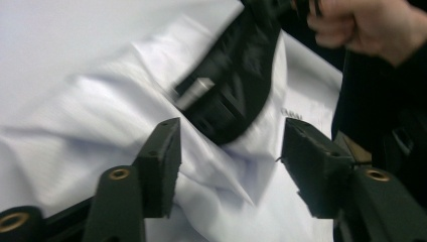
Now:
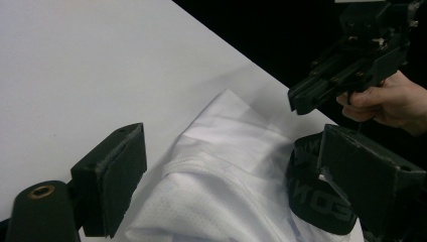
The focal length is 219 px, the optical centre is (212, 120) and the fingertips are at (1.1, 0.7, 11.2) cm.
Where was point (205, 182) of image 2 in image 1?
[121, 88]
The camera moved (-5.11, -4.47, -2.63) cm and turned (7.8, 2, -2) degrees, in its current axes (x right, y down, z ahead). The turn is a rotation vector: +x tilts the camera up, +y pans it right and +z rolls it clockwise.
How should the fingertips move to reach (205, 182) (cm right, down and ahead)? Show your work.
In image 1: (121, 88)
Lens distortion: small
With the camera's turn undone = (121, 88) rotated by (-7.8, -2, 2) degrees = (114, 114)
Parallax in x = 114 - 205 = -91 px
Pixels from centre = 114 - 212 = -98 px
Depth = (focal length * move right - pixels from centre * move ahead) / parallax = (219 * (-5.11) - (-98) * (-2.63)) / (-91) = (-1119.09 - 257.74) / (-91) = -1376.83 / (-91) = 15.1 cm
Right of the camera = (x - centre x) * depth / focal length = (205 - 212) * 15.1 / 219 = -0.5 cm
Down from the camera = (y - centre y) * depth / focal length = (182 - 120) * 15.1 / 219 = 4.3 cm
Offset = (right, down, depth) - fingertips = (-0.5, 4.3, 15.1) - (1.1, 0.7, 11.2) = (-1.6, 3.6, 3.9) cm
Between the fingers? no
